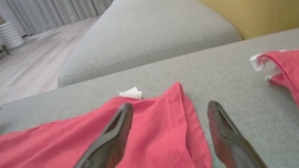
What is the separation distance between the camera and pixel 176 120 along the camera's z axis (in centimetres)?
17.6

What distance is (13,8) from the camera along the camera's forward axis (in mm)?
3405

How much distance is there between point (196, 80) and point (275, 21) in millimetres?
328

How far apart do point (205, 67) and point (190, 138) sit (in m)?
0.142

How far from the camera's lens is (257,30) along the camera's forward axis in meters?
0.467

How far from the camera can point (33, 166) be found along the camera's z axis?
187 millimetres

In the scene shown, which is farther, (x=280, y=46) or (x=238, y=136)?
(x=280, y=46)

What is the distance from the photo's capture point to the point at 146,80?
0.939 feet

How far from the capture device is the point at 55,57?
6.365 feet

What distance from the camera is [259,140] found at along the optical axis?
0.144 metres

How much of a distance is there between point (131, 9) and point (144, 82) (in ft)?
2.254

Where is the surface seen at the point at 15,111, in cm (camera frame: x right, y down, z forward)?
(-22.9, 4.8, 33.4)

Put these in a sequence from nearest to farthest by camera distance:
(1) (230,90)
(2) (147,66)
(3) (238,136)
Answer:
1. (3) (238,136)
2. (1) (230,90)
3. (2) (147,66)

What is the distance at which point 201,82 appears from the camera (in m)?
0.238

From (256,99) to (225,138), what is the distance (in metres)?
0.133

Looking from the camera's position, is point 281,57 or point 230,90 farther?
point 230,90

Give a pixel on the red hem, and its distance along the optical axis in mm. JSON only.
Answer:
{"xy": [171, 153], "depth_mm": 144}

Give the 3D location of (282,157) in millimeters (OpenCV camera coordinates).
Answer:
(100, 56, 127)
